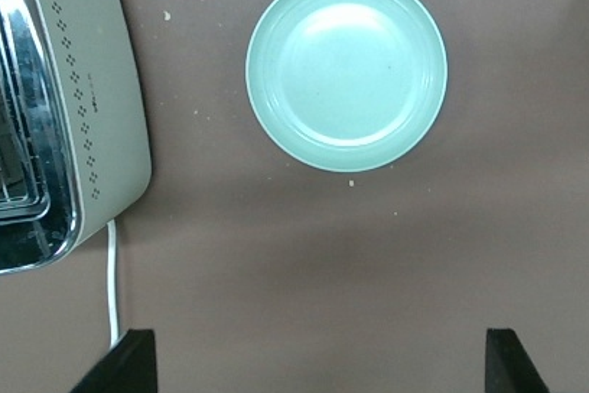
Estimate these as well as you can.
What sign is the toaster's horizontal offset from centre if rightward counts as positive, positive or negative? Return JSON.
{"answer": "negative"}
Could a small rightward step, from the camera's view, help line the gripper up with the toaster? Return JSON.
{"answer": "no"}
